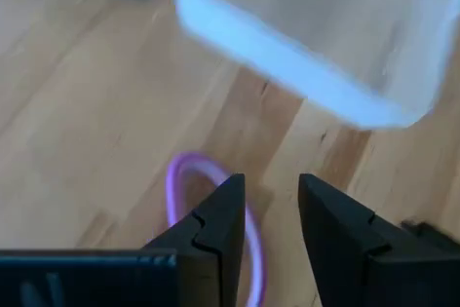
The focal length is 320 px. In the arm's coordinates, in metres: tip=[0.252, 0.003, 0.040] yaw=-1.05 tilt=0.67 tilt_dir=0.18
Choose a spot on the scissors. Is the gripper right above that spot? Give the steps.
Scissors: at (176, 169)
Where the gripper would land: (243, 200)
Gap right in the picture ≈ -0.033 m
Gap up in the picture ≈ 0.013 m
Picture right, in the arm's axes = (cos(yaw), sin(yaw)) = (cos(-1.05), sin(-1.05)) = (0.498, -0.867)
Picture up, in the arm's axes = (-sin(yaw), cos(yaw)) = (0.867, 0.498)
Move = gap right × picture right + gap up × picture up = -0.033 × (0.498, -0.867) + 0.013 × (0.867, 0.498) = (-0.005, 0.035) m
New position = tip + move = (0.252, 0.003) + (-0.005, 0.035) = (0.247, 0.038) m
Length of the move = √((-0.005)² + 0.035²) = 0.035 m
Lined up (within 0.02 m)? 0.035 ≥ 0.02, so no
